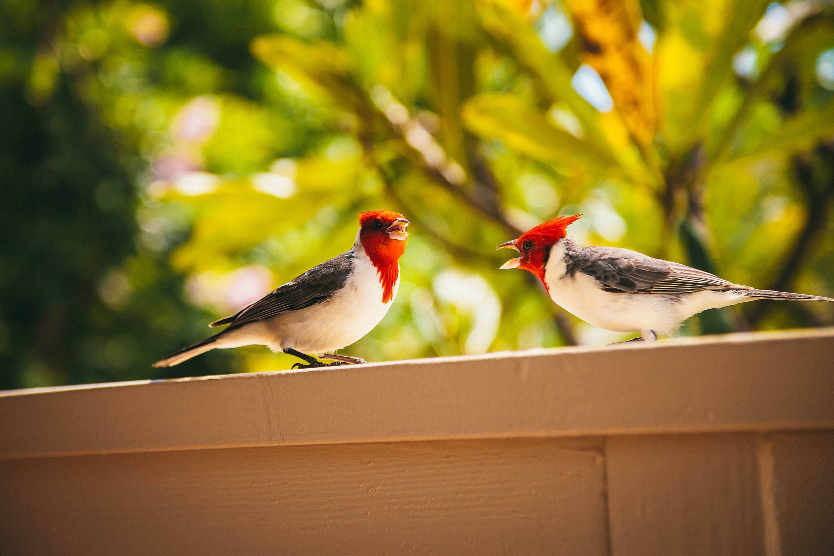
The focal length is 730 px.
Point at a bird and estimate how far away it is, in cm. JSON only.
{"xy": [321, 300], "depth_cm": 40.8}
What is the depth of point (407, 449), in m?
0.351
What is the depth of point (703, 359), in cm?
29.6
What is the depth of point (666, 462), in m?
0.306
